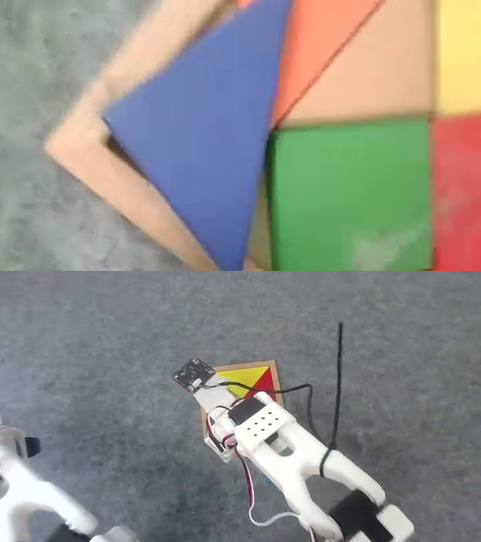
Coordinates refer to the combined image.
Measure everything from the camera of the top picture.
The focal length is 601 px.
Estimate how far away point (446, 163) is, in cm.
13.4
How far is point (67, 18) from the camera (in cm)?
13.6
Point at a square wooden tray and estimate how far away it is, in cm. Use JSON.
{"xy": [129, 71], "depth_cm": 13.2}
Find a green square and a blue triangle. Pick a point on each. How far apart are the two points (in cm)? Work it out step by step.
Green square: at (351, 198), depth: about 13.5 cm
Blue triangle: at (210, 130), depth: about 12.8 cm
Gap across the image: about 3.5 cm
Depth gap = 13.5 - 12.8 = 0.7 cm
Distance = sqrt(gap across the image^2 + depth gap^2) = sqrt(3.5^2 + 0.7^2) = 3.6 cm
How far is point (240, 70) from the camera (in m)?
0.127
